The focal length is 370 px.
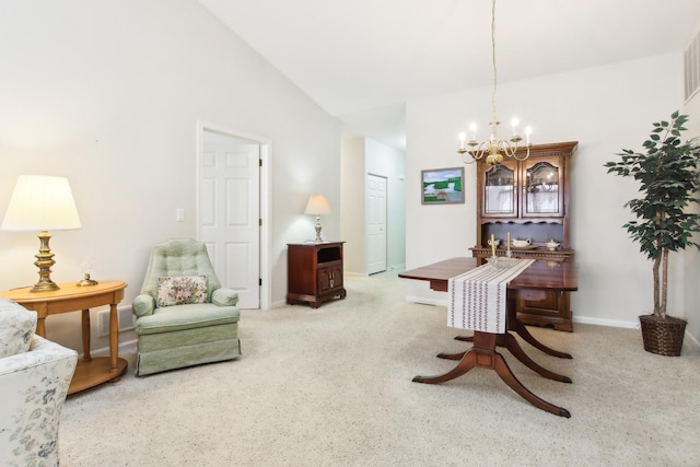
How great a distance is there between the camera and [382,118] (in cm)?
550

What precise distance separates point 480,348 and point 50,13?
3.63m

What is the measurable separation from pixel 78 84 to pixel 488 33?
3395 mm

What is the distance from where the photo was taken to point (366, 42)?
371 cm

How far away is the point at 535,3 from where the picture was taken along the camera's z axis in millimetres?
2967

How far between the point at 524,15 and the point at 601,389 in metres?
2.90

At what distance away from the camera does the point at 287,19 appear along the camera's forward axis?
3.59 metres

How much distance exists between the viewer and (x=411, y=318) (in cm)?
395

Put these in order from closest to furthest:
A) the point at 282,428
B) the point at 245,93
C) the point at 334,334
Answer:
the point at 282,428
the point at 334,334
the point at 245,93

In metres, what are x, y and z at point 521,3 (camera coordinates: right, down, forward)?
(1.38, -1.85, 2.98)

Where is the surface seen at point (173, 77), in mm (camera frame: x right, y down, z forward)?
(-1583, -1402, 3318)

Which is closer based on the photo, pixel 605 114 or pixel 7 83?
pixel 7 83

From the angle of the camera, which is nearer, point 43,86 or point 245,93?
point 43,86

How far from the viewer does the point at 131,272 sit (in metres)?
3.06

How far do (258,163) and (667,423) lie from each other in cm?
405

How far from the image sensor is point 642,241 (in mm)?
2959

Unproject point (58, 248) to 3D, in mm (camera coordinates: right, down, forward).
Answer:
(-2076, 109, 2637)

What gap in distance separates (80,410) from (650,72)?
5150mm

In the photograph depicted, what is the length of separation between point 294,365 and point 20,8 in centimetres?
301

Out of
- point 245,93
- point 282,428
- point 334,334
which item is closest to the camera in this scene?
point 282,428

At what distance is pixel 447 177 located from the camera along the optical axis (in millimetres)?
4430

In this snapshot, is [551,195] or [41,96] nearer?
[41,96]

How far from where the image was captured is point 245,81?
4055 mm
